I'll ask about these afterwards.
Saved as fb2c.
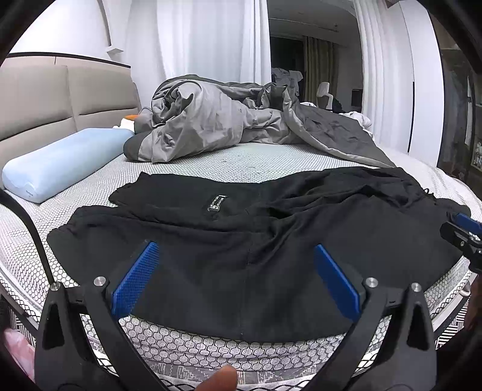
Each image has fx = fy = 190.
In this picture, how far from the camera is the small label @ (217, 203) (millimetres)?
around 384 mm

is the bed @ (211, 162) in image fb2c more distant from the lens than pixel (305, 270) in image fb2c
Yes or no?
yes

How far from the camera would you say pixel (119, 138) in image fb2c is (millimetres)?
around 837 mm

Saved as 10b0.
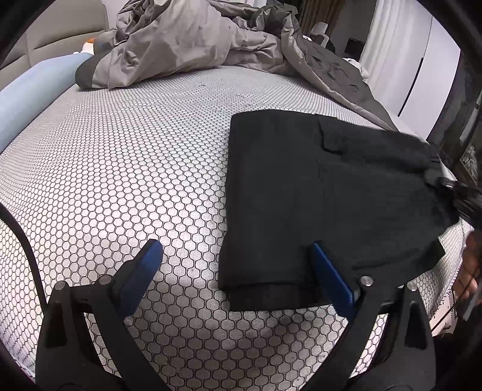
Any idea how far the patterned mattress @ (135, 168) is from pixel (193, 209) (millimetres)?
around 100 mm

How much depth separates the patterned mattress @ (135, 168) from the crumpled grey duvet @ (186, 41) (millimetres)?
around 177 mm

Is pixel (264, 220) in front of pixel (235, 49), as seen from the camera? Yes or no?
yes

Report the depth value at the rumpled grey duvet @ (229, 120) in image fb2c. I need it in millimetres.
around 828 mm

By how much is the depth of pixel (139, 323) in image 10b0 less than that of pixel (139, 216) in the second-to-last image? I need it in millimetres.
189 mm

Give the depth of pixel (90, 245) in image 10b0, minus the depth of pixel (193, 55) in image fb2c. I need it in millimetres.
-1876 mm

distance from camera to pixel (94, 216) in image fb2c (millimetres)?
around 272 mm

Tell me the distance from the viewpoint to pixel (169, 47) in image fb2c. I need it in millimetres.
around 1933 mm

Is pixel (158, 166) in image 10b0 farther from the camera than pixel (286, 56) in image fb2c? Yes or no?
no

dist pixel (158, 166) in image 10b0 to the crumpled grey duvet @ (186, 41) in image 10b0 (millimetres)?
around 430 mm

